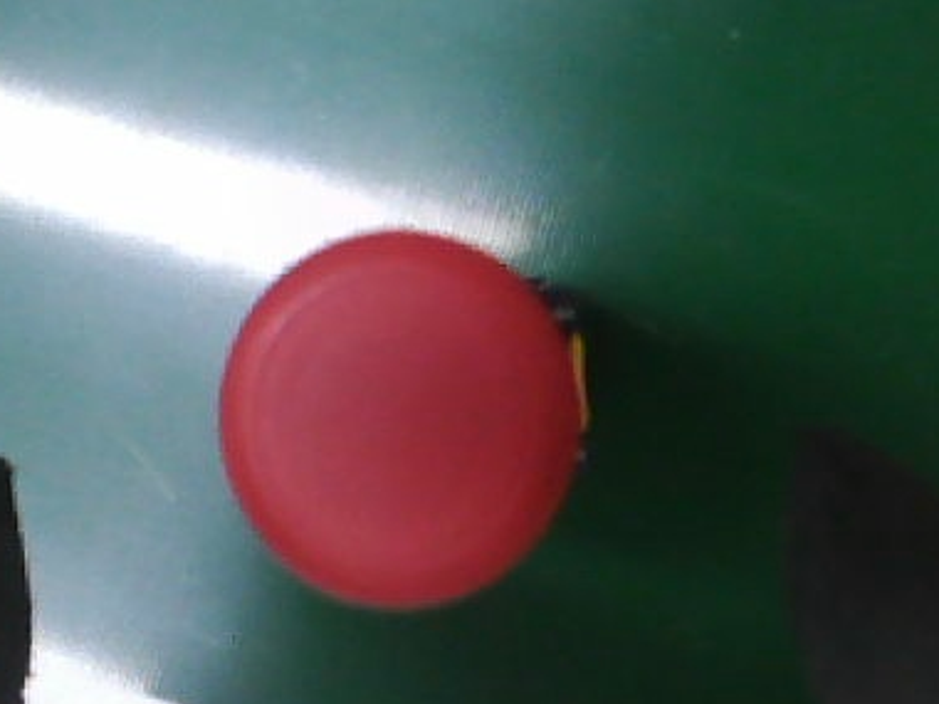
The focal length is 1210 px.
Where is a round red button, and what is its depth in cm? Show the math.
Pixel: (404, 393)
Edges: (401, 233), (401, 606)
Size in the image = 606 - 233 = 373 px
Physical size ≈ 3.6 cm
Depth = focal length · physical size / size in the image = 1210 · 3.6 / 373 = 11.7 cm
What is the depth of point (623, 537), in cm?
19.5
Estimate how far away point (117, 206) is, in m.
0.208
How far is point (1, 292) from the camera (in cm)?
20.8
